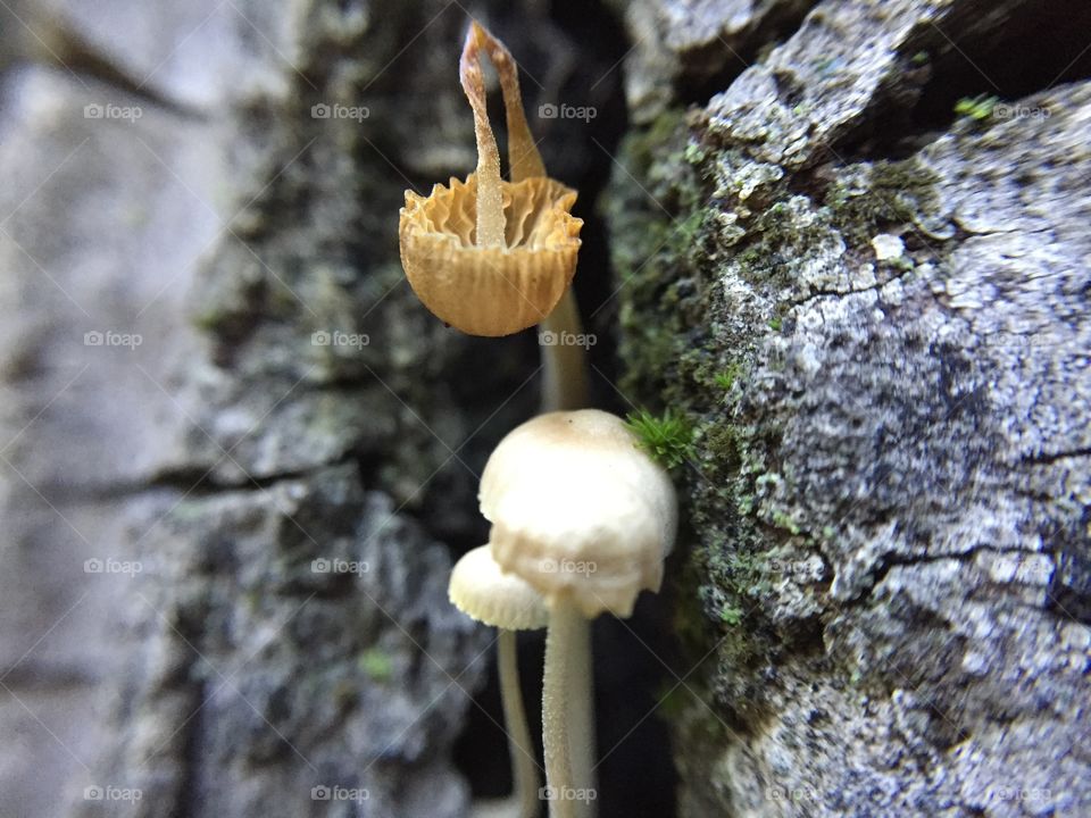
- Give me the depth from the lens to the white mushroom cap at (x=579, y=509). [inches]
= 1.2
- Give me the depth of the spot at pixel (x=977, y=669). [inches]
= 1.2
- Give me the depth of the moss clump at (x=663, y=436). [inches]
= 1.5
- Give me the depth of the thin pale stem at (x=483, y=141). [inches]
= 1.4
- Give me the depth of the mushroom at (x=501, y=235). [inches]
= 1.4
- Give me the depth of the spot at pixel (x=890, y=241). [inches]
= 1.3
